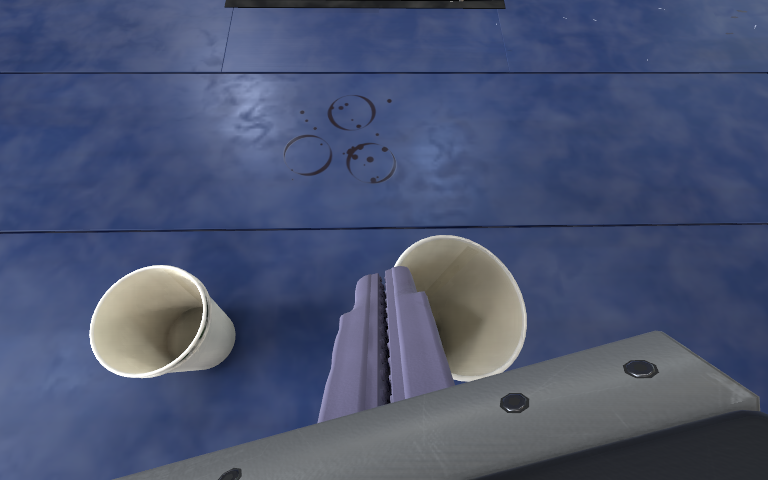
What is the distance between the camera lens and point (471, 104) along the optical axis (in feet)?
1.521

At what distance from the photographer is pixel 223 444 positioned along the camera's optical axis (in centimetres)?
31.6

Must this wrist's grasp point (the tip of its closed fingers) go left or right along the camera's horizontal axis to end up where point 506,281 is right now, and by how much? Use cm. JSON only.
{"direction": "right", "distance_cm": 6.6}

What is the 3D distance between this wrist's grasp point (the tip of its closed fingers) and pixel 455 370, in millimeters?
76

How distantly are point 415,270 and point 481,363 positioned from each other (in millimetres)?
65

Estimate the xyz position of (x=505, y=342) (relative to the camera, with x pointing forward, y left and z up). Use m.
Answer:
(0.205, -0.065, -0.055)

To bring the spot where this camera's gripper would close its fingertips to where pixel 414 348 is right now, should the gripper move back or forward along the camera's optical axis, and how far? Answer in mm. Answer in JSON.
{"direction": "back", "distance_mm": 76}

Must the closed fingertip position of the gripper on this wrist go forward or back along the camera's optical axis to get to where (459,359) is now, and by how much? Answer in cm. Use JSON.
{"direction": "forward", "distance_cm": 5.3}

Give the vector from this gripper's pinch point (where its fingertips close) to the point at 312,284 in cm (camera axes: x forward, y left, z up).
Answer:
(18.7, 7.1, -1.7)

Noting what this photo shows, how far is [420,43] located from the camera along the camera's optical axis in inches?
19.76

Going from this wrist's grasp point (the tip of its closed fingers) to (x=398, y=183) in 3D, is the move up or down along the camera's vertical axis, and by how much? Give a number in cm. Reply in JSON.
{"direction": "up", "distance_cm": 8.7}

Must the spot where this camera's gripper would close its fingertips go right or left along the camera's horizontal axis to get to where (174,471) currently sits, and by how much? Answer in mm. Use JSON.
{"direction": "left", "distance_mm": 42}

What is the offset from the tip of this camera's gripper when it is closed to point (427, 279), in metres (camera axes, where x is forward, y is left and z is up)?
(0.064, -0.026, 0.000)

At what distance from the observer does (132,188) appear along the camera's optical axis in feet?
1.340

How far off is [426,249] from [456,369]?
0.243 feet

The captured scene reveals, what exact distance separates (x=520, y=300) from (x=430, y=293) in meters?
0.069

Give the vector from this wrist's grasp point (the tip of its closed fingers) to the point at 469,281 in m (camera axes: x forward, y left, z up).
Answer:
(0.051, -0.050, 0.000)

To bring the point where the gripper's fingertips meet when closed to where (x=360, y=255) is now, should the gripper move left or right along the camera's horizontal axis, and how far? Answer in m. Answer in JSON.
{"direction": "left", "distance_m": 0.026}

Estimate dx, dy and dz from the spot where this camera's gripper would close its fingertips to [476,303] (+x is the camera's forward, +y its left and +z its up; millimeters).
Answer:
(53, -55, -13)

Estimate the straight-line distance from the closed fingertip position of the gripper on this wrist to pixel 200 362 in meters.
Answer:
0.193
